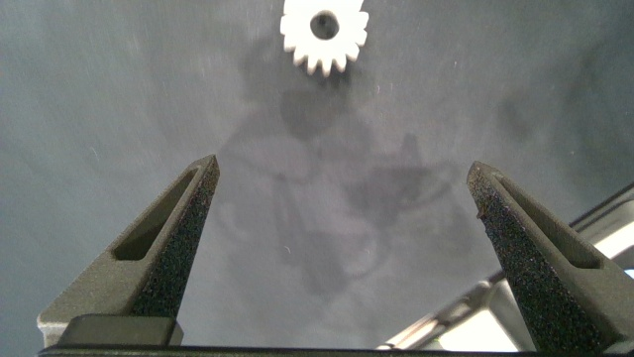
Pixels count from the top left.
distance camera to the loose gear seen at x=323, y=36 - 7 in
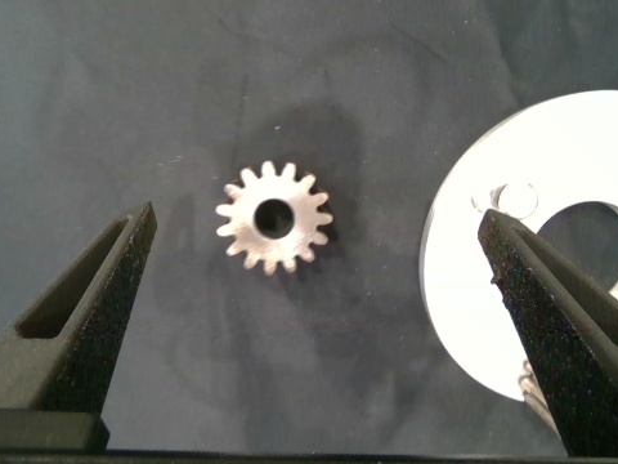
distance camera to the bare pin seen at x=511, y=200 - 6 in
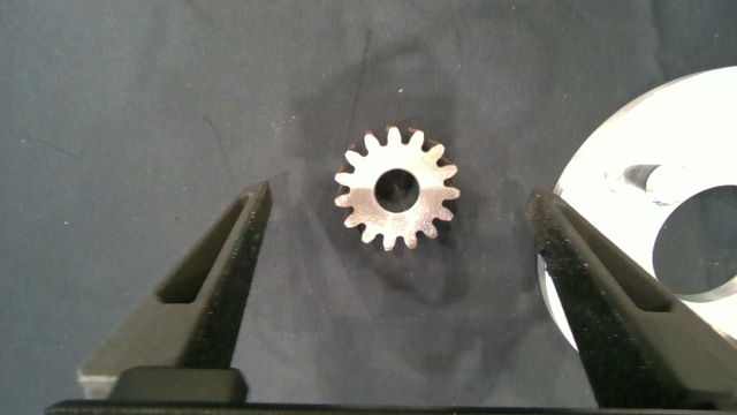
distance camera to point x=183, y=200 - 6 in
